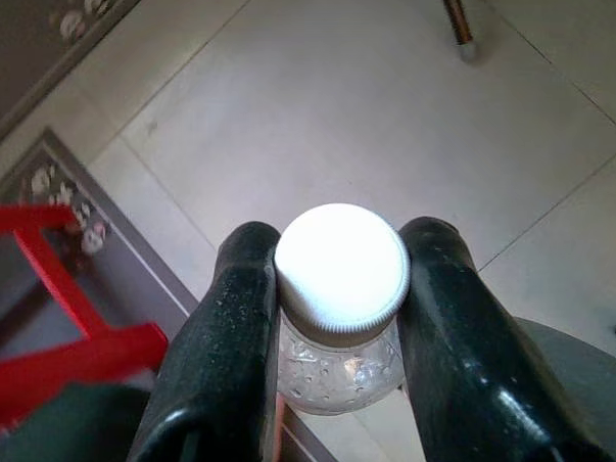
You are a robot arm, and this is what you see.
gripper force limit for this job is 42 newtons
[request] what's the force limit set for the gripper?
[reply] 42 newtons
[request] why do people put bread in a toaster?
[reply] to make it warm, brown and crispy.
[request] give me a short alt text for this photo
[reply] a gripper with dark fingers holds a clear bottle with a white cap above a tiled floor.
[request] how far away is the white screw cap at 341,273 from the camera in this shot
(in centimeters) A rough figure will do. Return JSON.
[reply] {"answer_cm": 8}
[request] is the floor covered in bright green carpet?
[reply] no, it's pale tile
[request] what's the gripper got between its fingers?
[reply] a clear bottle with a white cap
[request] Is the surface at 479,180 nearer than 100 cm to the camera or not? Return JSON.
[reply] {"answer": true}
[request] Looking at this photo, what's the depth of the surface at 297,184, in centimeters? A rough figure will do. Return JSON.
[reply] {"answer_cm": 70}
